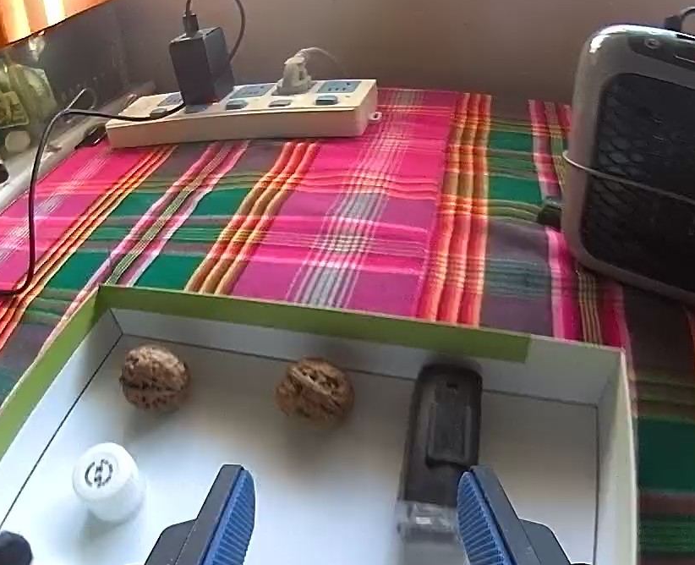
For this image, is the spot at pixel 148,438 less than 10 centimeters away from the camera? no
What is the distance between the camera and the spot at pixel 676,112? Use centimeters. 18.5
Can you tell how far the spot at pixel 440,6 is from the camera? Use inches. 19.0
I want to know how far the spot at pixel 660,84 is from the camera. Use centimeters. 18.3
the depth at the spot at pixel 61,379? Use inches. 8.5
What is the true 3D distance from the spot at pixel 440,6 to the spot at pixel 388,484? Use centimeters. 48.0
